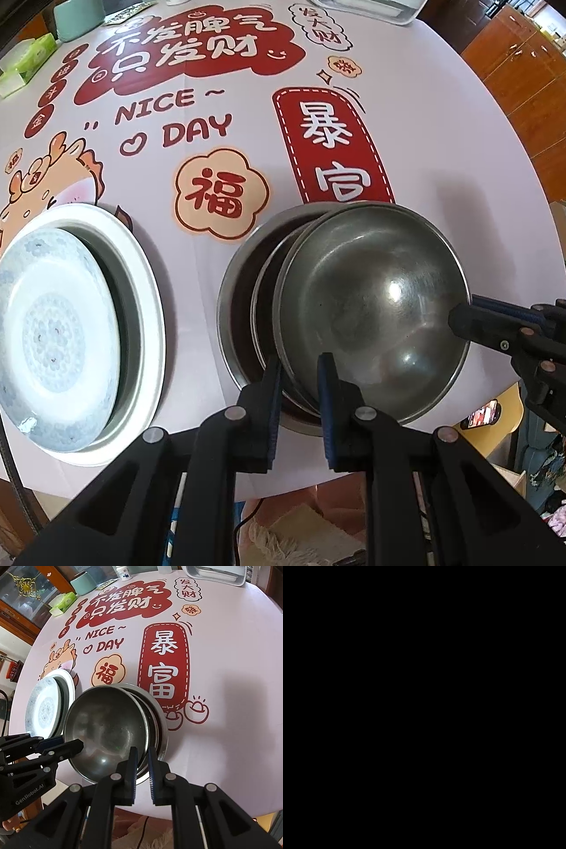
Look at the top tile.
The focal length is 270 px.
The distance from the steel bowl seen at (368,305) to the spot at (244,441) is 10.3 centimeters.
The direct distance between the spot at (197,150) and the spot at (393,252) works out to 19.4 centimeters.
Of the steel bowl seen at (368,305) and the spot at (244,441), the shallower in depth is the spot at (244,441).
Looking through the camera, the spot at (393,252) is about 14.3 centimeters away.
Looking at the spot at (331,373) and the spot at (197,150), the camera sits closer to the spot at (331,373).
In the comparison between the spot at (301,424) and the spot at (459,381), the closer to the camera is the spot at (301,424).
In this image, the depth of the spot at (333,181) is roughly 23.4 centimeters.
